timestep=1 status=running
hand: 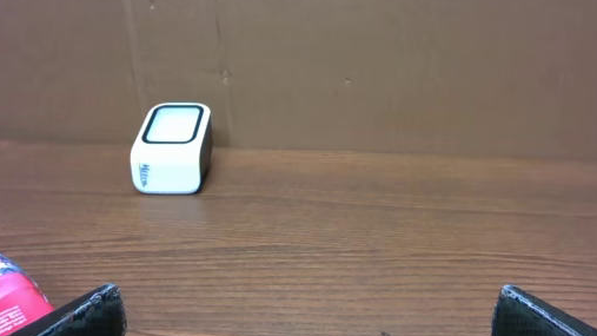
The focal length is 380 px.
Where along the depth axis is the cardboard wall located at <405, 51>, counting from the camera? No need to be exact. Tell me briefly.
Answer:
About 56 centimeters.
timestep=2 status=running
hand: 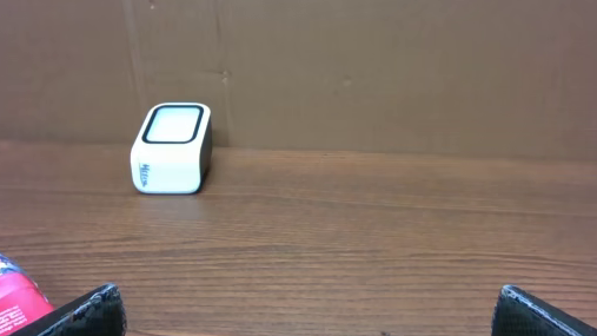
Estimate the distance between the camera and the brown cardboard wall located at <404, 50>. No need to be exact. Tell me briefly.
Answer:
56 centimeters or so.
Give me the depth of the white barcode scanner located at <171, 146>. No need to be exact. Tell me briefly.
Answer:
Approximately 50 centimeters.
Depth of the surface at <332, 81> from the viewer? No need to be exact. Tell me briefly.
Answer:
Its depth is about 59 centimeters.
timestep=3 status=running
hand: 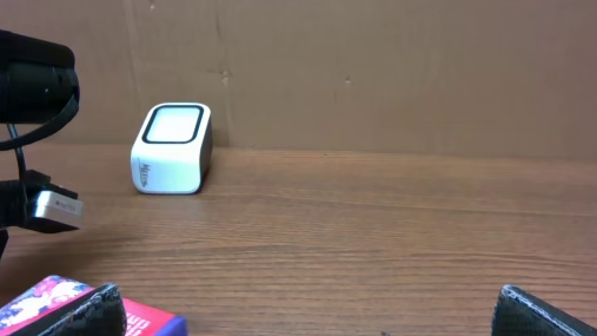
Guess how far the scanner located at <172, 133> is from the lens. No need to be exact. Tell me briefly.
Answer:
The camera is 51 centimeters from the scanner located at <172, 133>.
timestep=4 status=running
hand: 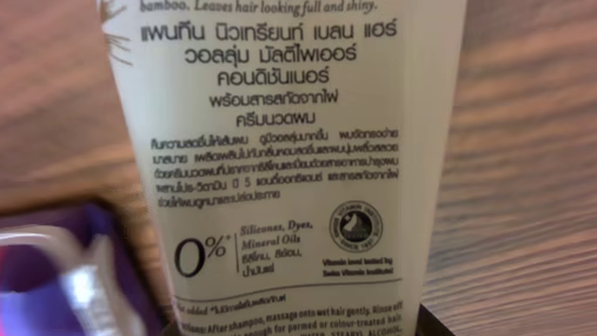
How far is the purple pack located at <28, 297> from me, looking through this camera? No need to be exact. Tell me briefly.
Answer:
It's about 10 centimeters away.
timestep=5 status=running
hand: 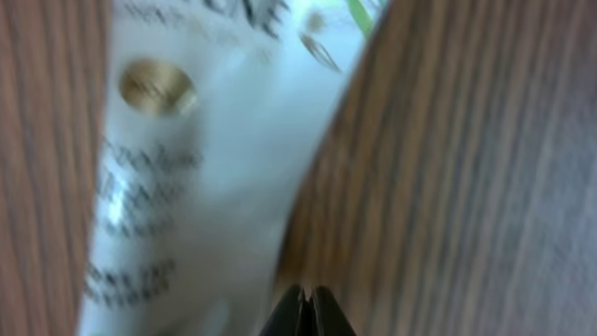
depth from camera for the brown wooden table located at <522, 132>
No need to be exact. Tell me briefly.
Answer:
10 centimeters from the camera.
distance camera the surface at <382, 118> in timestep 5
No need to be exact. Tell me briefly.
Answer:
Close to 10 centimeters.
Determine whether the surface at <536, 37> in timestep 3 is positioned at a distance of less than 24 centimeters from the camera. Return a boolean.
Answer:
false
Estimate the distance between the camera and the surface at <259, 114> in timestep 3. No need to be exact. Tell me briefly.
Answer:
Estimated at 63 centimeters.
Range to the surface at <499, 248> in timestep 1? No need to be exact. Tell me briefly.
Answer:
I'd say 41 centimeters.
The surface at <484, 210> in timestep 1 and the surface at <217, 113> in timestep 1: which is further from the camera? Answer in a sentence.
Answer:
The surface at <217, 113> in timestep 1 is the more distant one.
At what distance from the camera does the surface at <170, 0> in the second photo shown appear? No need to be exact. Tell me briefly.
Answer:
It's 57 centimeters away.
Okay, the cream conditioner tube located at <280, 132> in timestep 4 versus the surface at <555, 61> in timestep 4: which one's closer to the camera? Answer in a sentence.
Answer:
The cream conditioner tube located at <280, 132> in timestep 4 is closest.
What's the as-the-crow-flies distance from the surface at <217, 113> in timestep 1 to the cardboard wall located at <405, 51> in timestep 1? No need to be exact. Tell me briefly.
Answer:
31 centimeters
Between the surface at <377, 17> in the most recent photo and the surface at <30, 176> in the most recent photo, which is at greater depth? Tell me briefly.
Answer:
It's the surface at <30, 176> in the most recent photo.
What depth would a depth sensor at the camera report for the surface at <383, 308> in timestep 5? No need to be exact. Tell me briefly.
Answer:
Maybe 11 centimeters.
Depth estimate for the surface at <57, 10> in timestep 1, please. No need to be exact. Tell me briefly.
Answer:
About 59 centimeters.
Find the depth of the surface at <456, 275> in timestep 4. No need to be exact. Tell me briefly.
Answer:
I'd estimate 15 centimeters.
